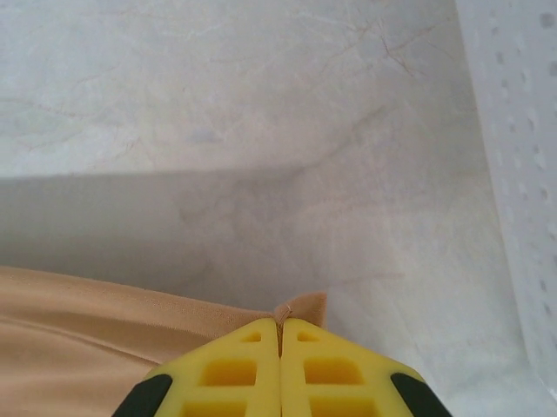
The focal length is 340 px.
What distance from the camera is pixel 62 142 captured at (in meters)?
0.138

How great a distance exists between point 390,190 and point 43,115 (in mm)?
145

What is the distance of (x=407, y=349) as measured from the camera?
147 mm

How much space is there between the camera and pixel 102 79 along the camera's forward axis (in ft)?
0.449

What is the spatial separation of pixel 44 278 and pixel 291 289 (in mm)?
94

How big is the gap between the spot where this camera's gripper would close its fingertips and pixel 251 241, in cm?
5.6

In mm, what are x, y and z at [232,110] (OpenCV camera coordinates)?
(-17, -40, 139)

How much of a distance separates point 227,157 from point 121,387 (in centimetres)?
9.7

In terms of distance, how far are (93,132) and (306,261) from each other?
0.102 meters

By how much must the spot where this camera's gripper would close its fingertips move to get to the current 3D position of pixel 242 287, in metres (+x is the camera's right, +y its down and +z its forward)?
(-0.015, -0.002, 0.051)

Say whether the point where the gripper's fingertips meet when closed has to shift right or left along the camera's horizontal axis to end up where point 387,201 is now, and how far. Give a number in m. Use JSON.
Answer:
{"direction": "right", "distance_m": 0.046}

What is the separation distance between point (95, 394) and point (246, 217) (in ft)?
0.294

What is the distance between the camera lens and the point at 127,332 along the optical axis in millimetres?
125

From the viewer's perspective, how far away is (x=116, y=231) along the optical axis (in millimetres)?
141

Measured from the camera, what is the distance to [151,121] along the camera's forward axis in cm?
13.8

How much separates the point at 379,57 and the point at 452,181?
0.059m

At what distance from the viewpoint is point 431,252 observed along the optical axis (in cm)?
14.4

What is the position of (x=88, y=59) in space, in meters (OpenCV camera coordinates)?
(-0.075, -0.060, 0.136)

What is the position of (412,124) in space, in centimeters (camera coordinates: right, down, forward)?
(5.7, -3.5, 14.0)

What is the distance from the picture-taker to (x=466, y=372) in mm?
149

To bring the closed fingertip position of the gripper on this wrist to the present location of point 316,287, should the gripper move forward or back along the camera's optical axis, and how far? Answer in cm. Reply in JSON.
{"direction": "forward", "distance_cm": 5.2}

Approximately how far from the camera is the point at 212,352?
72 mm
